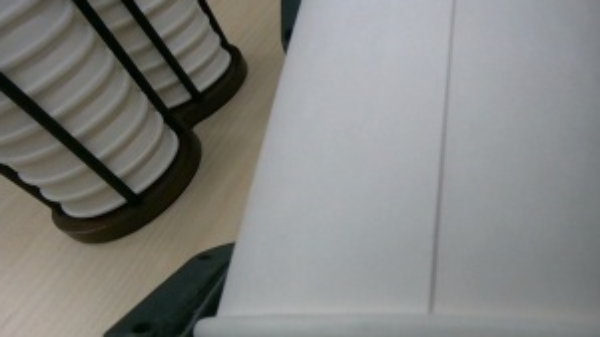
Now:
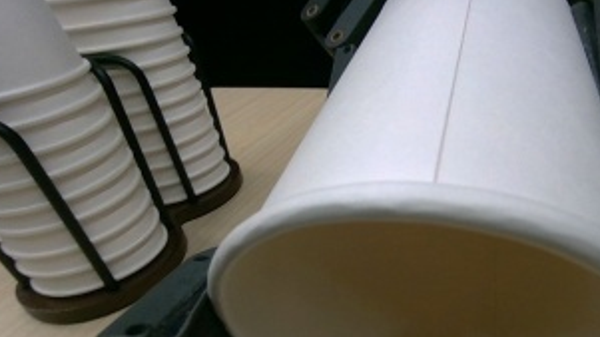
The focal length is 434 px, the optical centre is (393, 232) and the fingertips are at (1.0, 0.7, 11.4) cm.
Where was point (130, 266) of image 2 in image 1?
[147, 177]
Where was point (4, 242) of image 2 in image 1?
[19, 171]
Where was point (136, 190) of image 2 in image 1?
[129, 95]
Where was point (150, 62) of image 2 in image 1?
out of view
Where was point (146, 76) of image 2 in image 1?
out of view
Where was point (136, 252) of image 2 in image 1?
[149, 161]
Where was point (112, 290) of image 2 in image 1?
[136, 204]
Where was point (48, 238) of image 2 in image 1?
[56, 160]
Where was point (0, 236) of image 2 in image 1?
[13, 165]
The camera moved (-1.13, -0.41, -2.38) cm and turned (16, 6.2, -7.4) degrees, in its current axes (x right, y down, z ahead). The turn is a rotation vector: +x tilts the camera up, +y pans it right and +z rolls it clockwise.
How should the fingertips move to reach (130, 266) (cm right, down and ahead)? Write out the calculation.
Same point in image 1: (147, 177)
Lens distortion: small
With the camera's turn undone = (147, 177) rotated by (-16, -6.2, 7.4) degrees = (85, 263)
Shift in x = 85 - 130 = -45 px
Pixels from centre = 85 - 393 = -308 px
Depth = (focal length * move right - pixels from centre * move ahead) / shift = (434 * (-1.13) - (-308) * (-2.38)) / (-45) = (-490.42 - 733.04) / (-45) = -1223.46 / (-45) = 27.2 cm
Right of the camera = (x - centre x) * depth / focal length = (130 - 393) * 27.2 / 434 = -16.5 cm
Down from the camera = (y - centre y) * depth / focal length = (266 - 232) * 27.2 / 434 = 2.1 cm
Offset = (right, down, depth) - fingertips = (-16.5, 2.1, 27.2) - (1.0, 0.7, 11.4) = (-17.5, 1.4, 15.8) cm
Between the fingers? no
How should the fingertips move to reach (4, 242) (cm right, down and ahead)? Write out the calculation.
Same point in image 1: (19, 171)
Lens distortion: small
With the camera's turn undone = (19, 171) rotated by (-16, -6.2, 7.4) degrees = (-60, 237)
Shift in x = -60 - 4 = -64 px
Pixels from centre = -60 - 393 = -453 px
Depth = (focal length * move right - pixels from centre * move ahead) / shift = (434 * (-1.13) - (-453) * (-2.38)) / (-64) = (-490.42 - 1078.14) / (-64) = -1568.56 / (-64) = 24.5 cm
Right of the camera ~ -22.2 cm
Down from the camera ~ 0.6 cm
Offset = (right, down, depth) - fingertips = (-22.2, 0.6, 24.5) - (1.0, 0.7, 11.4) = (-23.2, -0.1, 13.1) cm
Between the fingers? no
